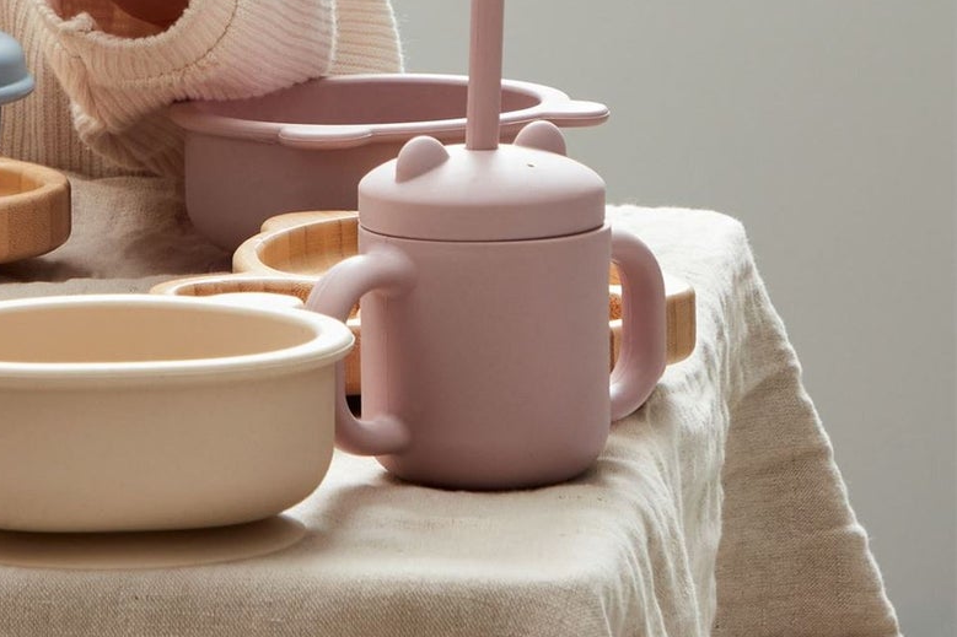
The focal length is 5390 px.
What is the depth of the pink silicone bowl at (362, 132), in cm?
173.6
